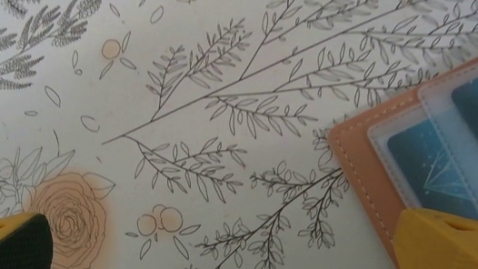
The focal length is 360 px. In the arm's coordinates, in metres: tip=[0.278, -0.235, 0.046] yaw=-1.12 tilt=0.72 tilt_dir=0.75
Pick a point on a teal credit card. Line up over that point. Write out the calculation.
Teal credit card: pixel (436, 166)
Going straight down, the gripper lands at: (249, 216)
Gap right in the picture ≈ 0.062 m
Gap up in the picture ≈ 0.016 m
Picture right, in the arm's axes = (cos(yaw), sin(yaw)) = (cos(-1.12), sin(-1.12)) = (0.436, -0.900)
Picture up, in the arm's axes = (-sin(yaw), cos(yaw)) = (0.900, 0.436)
Move = gap right × picture right + gap up × picture up = 0.062 × (0.436, -0.900) + 0.016 × (0.900, 0.436) = (0.041, -0.049) m
Target = tip + move = (0.278, -0.235) + (0.041, -0.049) = (0.319, -0.284) m
Distance to move = √(0.041² + (-0.049)²) = 0.064 m
Lined up before the move (within 0.02 m)? 0.064 ≥ 0.02, so no
